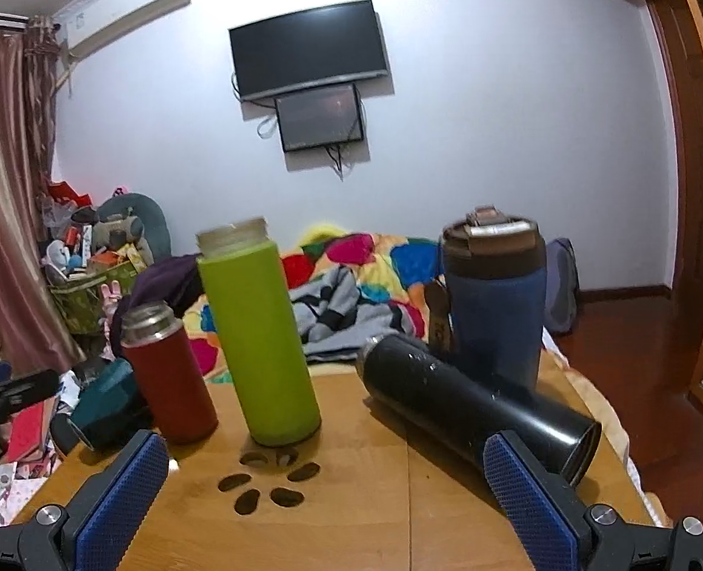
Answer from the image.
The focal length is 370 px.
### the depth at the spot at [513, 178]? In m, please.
1.775 metres

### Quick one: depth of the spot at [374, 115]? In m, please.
1.739 metres

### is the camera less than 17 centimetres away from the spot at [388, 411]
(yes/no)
no

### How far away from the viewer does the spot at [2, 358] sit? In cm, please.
121.4 centimetres

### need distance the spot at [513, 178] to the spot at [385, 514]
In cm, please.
191.0 centimetres

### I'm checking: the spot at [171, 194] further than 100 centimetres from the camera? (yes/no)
yes

